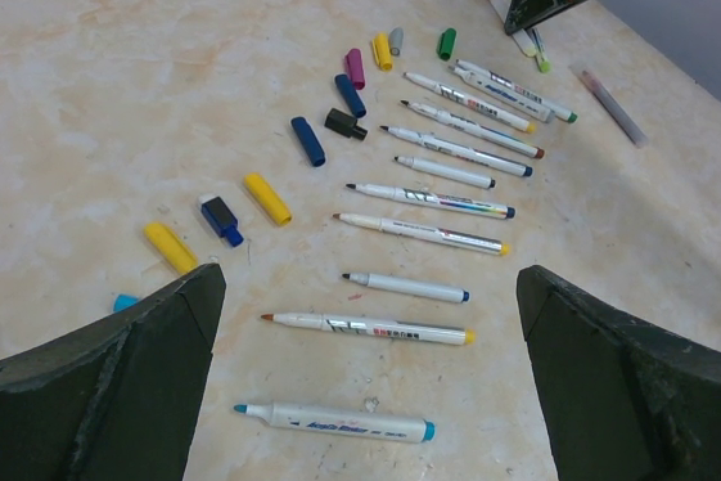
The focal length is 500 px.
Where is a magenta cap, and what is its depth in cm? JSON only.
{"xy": [355, 58], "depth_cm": 44.4}
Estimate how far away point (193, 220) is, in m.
0.323
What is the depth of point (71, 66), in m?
0.364
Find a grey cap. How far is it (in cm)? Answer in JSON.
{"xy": [395, 39], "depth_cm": 48.0}
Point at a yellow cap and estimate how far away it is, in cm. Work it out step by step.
Pixel: (257, 187)
Edges: (248, 174), (287, 222)
Apparent span = √((287 - 248)² + (222 - 174)²) = 62 px
Actual span ≈ 4.4 cm
Distance from the camera = focal length × actual span / apparent span = 500 × 4.4 / 62 = 35.5 cm
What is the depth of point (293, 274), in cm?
32.3
